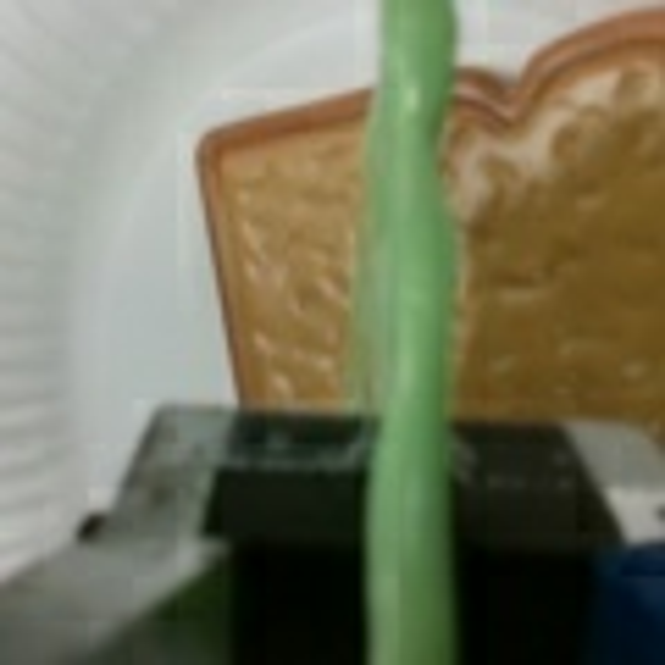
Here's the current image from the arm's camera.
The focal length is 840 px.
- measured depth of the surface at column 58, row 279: 176 millimetres
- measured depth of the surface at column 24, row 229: 172 millimetres
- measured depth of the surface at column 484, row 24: 129 millimetres
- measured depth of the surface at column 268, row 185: 136 millimetres
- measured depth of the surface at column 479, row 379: 121 millimetres
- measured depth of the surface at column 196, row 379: 171 millimetres
